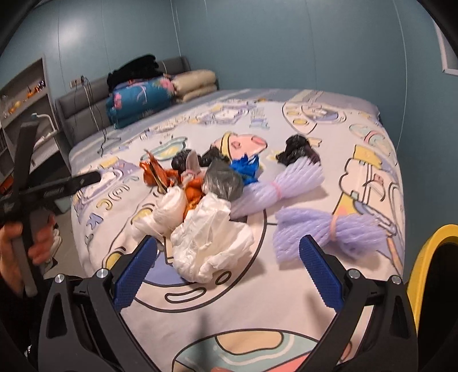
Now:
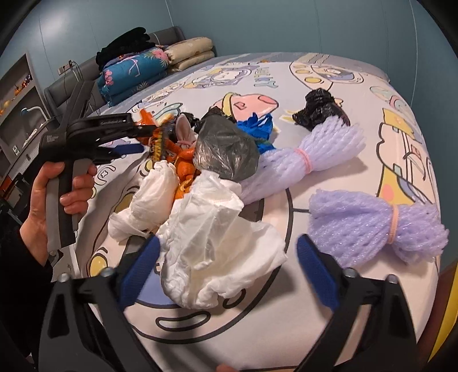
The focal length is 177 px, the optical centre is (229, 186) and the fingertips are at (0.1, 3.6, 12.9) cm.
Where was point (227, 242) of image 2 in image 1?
[220, 234]
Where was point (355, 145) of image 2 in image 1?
[314, 179]
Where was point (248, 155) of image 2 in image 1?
[238, 185]
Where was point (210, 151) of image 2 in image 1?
[212, 182]
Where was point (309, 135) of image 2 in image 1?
[283, 172]
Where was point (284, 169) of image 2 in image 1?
[261, 196]
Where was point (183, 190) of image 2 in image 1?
[191, 206]
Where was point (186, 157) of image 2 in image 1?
[194, 185]
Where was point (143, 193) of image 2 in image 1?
[165, 203]
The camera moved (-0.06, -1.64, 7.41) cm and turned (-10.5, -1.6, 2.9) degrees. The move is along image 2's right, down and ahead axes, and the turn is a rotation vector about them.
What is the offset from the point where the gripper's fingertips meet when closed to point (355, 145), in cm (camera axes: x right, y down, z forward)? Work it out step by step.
Same point in image 1: (314, 179)
Lens distortion: too large to triangulate
Depth by eye ≈ 13.8 cm
Right of the camera ≈ 12.4 cm
Down from the camera ≈ -4.0 cm
Offset = (right, down, depth) − fingertips = (12.4, -4.0, 13.8) − (0.1, 3.6, 12.9) = (12.3, -7.6, 0.9) cm
Between the fingers? no
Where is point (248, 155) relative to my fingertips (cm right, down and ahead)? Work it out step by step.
Same point in image 1: (238, 185)
Lens distortion: small
With the camera's turn undone = (238, 185) rotated by (10.5, 1.6, -2.9) degrees = (242, 152)
Parallax in x = 242 − 248 = -6 px, too small to triangulate
Depth by eye ≈ 12.2 cm
Right of the camera = (x − centre x) × depth / focal length = (248 − 229) × 12.2 / 177 = 1.3 cm
Down from the camera = (y − centre y) × depth / focal length = (155 − 186) × 12.2 / 177 = -2.1 cm
Offset = (right, down, depth) − fingertips = (1.3, -2.1, 12.2) − (0.1, 3.6, 12.9) = (1.2, -5.7, -0.7) cm
Between the fingers? no
